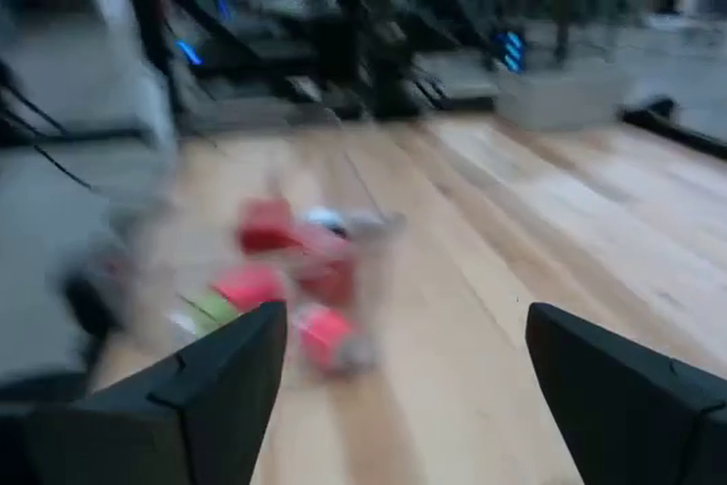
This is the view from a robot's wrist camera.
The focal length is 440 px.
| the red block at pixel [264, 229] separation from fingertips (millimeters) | 308 |
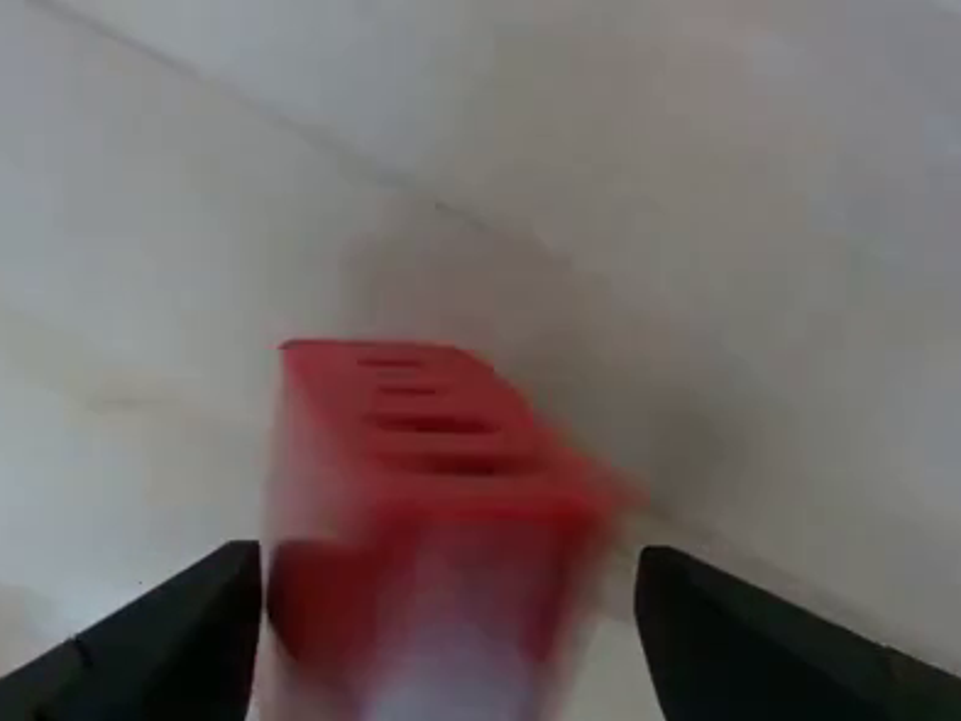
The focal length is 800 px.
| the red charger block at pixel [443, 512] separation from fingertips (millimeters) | 38 |
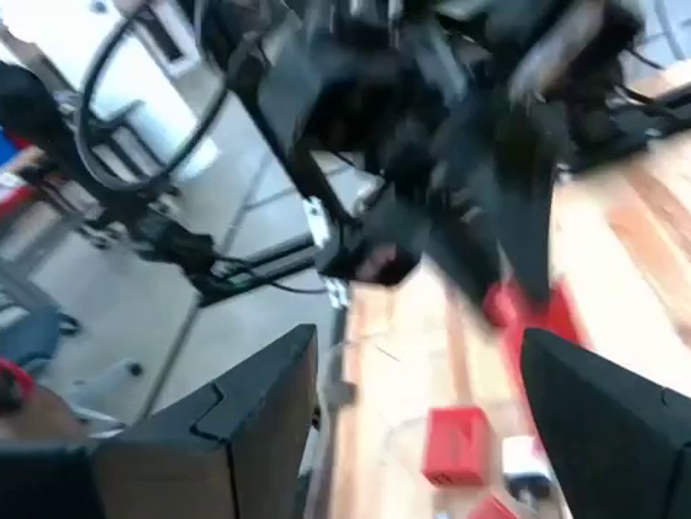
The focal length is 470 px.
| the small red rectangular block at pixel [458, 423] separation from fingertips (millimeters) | 299 |
